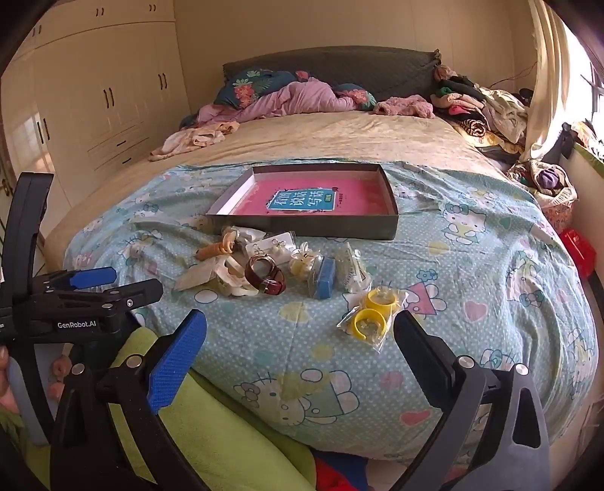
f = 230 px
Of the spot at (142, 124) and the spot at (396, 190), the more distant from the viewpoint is the spot at (142, 124).
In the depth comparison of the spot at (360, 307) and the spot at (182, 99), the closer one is the spot at (360, 307).
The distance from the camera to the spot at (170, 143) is 40.3 in.
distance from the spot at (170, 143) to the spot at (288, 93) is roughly 34.4 in
